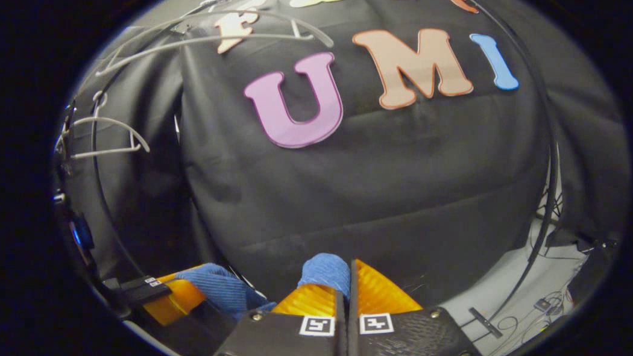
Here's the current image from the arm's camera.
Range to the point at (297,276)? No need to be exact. Somewhere near 60 cm.
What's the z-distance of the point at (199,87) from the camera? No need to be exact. I'd estimate 51 cm.
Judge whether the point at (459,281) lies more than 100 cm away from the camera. No
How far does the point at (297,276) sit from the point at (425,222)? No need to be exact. Roughly 48 cm.
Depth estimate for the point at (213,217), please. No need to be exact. It's about 61 cm away.
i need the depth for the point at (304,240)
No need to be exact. 57 cm, roughly.
